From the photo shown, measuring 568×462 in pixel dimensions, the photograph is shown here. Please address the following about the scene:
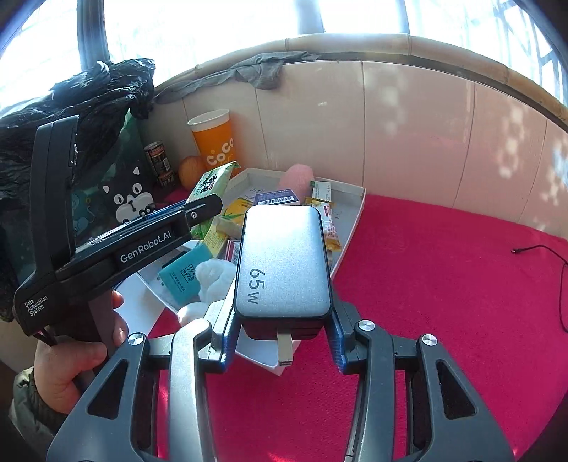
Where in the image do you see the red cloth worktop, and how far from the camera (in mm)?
(444, 284), 226 mm

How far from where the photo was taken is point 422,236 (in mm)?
296

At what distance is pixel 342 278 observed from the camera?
269 millimetres

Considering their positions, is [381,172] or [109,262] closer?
[109,262]

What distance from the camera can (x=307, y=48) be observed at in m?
0.282

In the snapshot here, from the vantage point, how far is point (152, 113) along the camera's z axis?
1.497 ft

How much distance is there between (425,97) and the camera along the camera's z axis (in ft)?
0.799

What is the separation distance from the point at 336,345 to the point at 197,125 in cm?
40.8

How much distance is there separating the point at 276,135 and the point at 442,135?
31.3cm

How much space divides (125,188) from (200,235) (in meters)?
0.381

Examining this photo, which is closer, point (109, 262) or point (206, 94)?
point (109, 262)

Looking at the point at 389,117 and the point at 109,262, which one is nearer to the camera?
the point at 109,262

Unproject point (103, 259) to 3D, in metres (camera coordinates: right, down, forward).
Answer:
(-0.083, 0.013, 0.077)

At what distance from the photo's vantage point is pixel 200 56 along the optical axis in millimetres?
491

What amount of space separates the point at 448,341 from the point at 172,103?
0.683m

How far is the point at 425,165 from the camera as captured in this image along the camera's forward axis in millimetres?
316

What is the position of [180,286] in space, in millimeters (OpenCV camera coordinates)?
(-128, 68, 250)

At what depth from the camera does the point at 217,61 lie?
1.121 feet

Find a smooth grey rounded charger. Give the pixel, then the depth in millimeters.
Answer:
(284, 263), 102 millimeters
